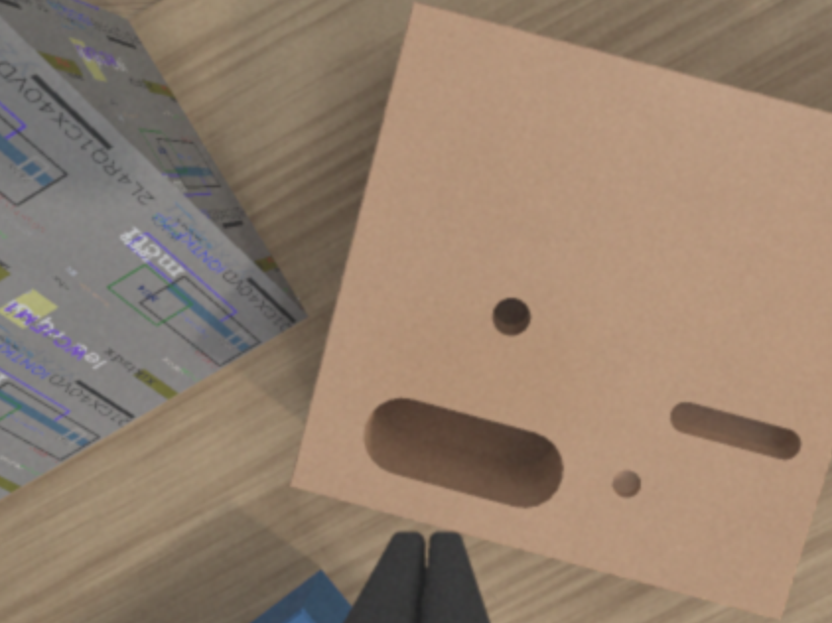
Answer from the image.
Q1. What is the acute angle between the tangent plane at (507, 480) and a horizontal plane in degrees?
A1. 90 deg

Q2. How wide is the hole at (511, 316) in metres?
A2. 0.01 m

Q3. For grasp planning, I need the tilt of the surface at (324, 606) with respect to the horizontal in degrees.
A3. 90 deg

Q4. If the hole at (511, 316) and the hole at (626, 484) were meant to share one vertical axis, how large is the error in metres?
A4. 0.05 m

